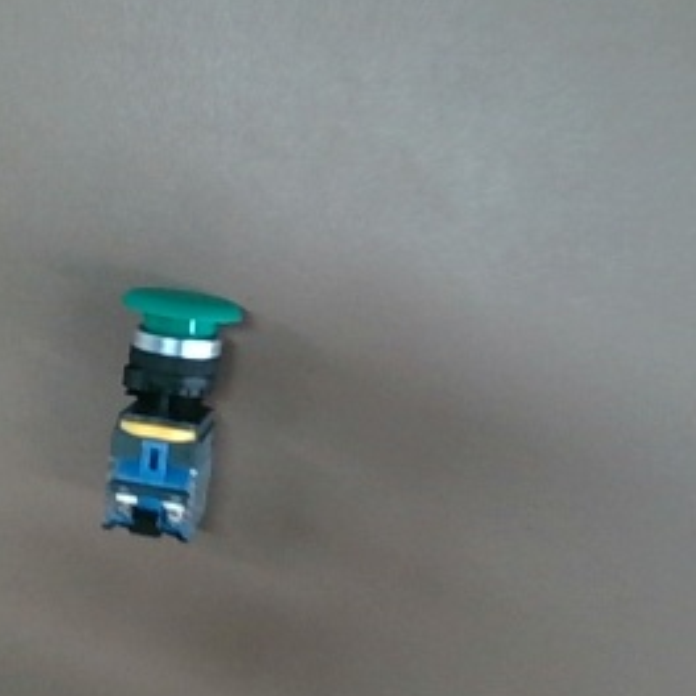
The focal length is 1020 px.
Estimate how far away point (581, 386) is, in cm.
33.8
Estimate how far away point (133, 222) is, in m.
0.34
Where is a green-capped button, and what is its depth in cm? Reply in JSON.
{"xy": [175, 312], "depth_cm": 32.2}
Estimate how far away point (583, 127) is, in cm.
32.0
